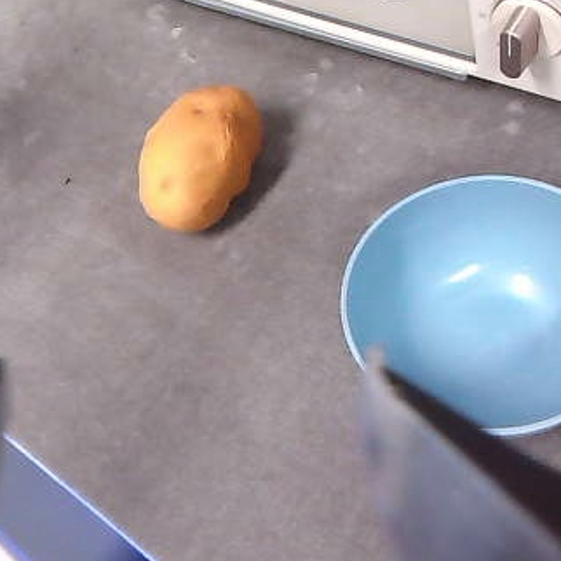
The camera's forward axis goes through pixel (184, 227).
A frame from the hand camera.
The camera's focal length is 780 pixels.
Q1. What are the coordinates, in centimetres, of the potato in a camera-centered frame with axes x right, y forward, z up?
A1. (1.0, 44.3, 4.7)

